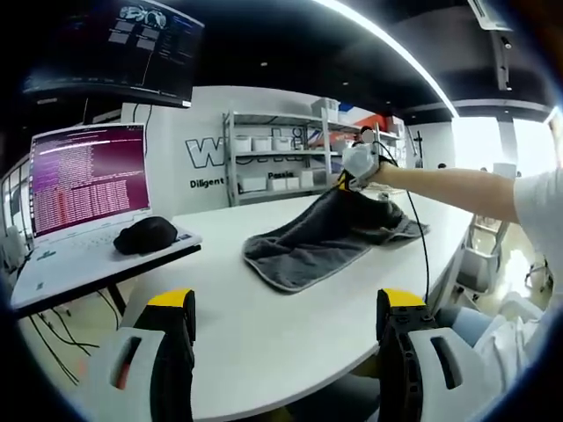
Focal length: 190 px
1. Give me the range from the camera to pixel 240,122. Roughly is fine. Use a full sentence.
Seen from the camera, pixel 240,122 lies at a depth of 264 centimeters.
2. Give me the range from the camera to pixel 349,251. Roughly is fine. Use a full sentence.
Seen from the camera, pixel 349,251 lies at a depth of 42 centimeters.
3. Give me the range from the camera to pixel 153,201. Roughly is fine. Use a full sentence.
Seen from the camera, pixel 153,201 lies at a depth of 225 centimeters.
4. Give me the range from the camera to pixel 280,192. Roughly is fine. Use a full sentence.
Seen from the camera, pixel 280,192 lies at a depth of 280 centimeters.
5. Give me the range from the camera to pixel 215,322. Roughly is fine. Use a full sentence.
Seen from the camera, pixel 215,322 lies at a depth of 23 centimeters.
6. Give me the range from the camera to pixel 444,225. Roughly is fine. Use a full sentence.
Seen from the camera, pixel 444,225 lies at a depth of 52 centimeters.
